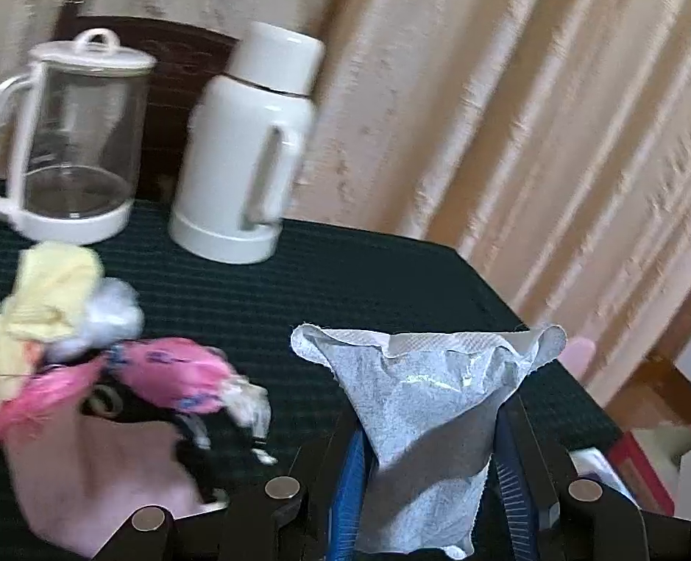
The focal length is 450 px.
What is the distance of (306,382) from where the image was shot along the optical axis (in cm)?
36.6

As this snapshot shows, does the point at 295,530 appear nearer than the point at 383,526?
Yes

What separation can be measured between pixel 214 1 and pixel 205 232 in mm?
385

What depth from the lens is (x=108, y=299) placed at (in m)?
0.30

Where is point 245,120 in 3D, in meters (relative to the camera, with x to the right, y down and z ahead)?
(-0.100, -0.150, 0.409)

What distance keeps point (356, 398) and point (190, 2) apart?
0.68 metres

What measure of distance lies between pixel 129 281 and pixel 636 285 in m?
1.41

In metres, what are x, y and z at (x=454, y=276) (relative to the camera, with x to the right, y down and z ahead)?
(0.157, -0.005, 0.642)

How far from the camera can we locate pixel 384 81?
0.72 m

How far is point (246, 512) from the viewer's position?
0.07m

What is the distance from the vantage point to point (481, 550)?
0.27 m

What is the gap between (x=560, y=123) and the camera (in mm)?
766

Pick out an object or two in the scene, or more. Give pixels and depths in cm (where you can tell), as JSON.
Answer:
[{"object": "glass jug", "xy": [62, 155]}, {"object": "white thermos", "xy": [246, 155], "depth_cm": 42.4}, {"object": "yellow cloth", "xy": [48, 302], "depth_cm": 22.0}, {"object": "beige curtain", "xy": [504, 8], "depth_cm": 60.7}, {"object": "grey-white wipe packet", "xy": [430, 434], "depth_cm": 10.5}]

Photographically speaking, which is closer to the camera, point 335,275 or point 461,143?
point 335,275

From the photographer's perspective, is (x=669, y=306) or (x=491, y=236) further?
(x=669, y=306)

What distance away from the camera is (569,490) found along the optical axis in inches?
2.83

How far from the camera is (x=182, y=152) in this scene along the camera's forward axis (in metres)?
0.67

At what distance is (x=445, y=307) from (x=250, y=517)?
503 mm
